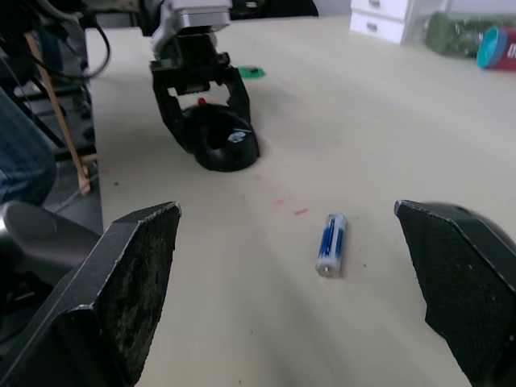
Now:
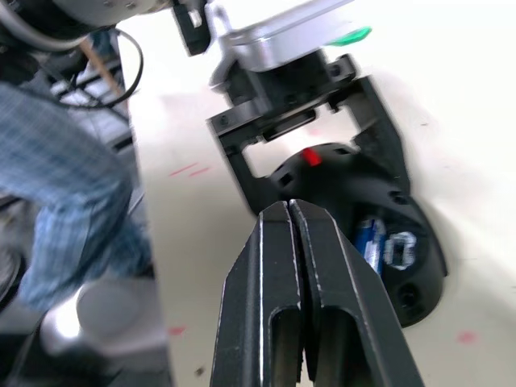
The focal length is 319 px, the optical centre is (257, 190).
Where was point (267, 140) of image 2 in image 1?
[181, 93]
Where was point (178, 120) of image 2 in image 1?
[127, 91]
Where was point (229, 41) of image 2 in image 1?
[171, 22]
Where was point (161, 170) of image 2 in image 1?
[110, 111]
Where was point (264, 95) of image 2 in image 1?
[181, 55]
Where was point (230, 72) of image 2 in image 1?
[169, 44]
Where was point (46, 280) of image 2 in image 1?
out of view
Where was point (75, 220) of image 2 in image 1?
out of view
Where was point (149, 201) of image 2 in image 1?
[98, 123]
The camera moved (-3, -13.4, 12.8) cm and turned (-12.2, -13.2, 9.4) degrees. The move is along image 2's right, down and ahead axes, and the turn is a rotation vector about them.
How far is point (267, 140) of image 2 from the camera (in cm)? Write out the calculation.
Same point in image 1: (181, 93)
Lens distortion: small
Corrected for the turn = (181, 93) rotated by (12.2, 13.2, -9.4) degrees = (231, 26)
Disparity in y = 26 - 140 = -114 px
Pixels from centre = 26 - 190 = -164 px
Depth = (focal length * move down - pixels from centre * move ahead) / disparity = (319 * (-13.4) - (-164) * 12.8) / (-114) = (-4274.6 - (-2099.2)) / (-114) = -2175.4 / (-114) = 19.1 cm
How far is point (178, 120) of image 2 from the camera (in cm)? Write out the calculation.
Same point in image 1: (127, 91)
Lens distortion: small
Corrected for the turn = (127, 91) rotated by (12.2, 13.2, -9.4) degrees = (180, 38)
Disparity in y = 38 - 120 = -82 px
Pixels from centre = 38 - 190 = -152 px
Depth = (focal length * move down - pixels from centre * move ahead) / disparity = (319 * (-13.4) - (-152) * 12.8) / (-82) = (-4274.6 - (-1945.6)) / (-82) = -2329 / (-82) = 28.4 cm
